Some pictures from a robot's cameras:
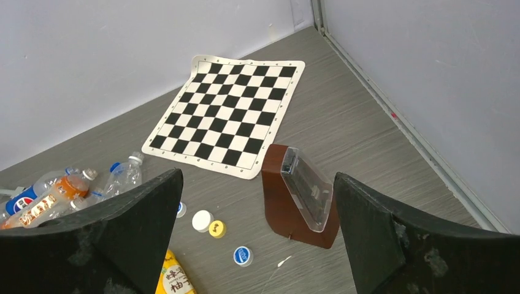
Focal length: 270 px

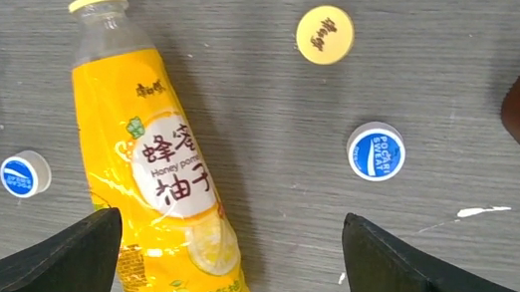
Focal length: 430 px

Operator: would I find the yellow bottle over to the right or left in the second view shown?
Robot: Left.
